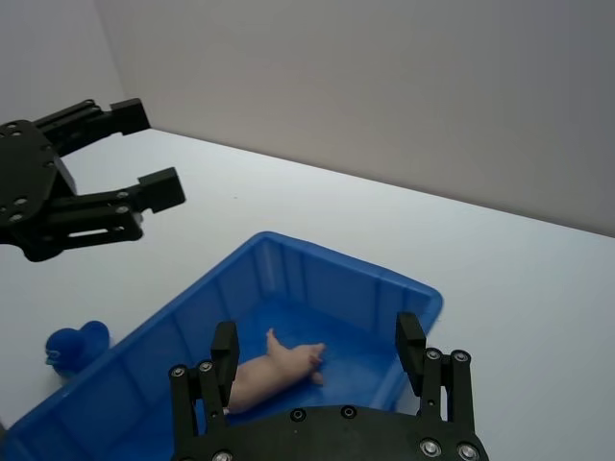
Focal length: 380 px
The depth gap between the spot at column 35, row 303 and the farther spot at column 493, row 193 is seven centimetres.
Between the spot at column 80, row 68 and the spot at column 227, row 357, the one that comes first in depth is the spot at column 227, row 357.
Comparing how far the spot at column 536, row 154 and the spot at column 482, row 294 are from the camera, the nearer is the spot at column 482, row 294.
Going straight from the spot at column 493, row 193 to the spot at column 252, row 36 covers forty-one centimetres.
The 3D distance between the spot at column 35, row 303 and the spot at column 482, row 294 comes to forty-eight centimetres.
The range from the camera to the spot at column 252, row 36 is fifty-six centimetres.
